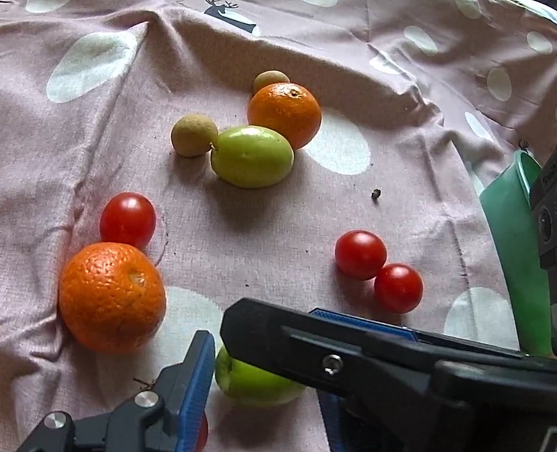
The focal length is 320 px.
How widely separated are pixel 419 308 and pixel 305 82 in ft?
0.622

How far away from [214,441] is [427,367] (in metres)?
0.100

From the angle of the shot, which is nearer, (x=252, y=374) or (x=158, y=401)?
(x=158, y=401)

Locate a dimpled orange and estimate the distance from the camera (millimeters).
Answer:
[112,297], 89 millimeters

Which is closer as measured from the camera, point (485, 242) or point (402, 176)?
point (485, 242)

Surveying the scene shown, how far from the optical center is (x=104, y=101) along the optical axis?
0.444 ft

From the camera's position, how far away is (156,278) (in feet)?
0.359

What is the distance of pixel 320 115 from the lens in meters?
0.190

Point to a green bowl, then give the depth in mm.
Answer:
(518, 255), 185 mm

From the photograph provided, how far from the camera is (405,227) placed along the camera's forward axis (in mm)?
216

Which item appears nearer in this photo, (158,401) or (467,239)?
(158,401)

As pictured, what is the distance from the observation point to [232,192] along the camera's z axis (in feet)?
0.575

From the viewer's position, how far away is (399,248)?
0.670 feet

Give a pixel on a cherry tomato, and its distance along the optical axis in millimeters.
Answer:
(128, 220), 120 millimeters

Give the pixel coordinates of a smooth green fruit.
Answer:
(253, 383)

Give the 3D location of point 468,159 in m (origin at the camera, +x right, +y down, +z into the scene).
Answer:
(0.211, -0.080, 0.300)

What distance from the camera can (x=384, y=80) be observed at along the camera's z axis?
0.853 ft

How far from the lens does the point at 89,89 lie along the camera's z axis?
0.140 metres

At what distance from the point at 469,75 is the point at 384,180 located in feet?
1.414

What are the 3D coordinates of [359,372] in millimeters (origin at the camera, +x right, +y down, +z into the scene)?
(17, 29, 58)

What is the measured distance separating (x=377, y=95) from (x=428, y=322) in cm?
19.3
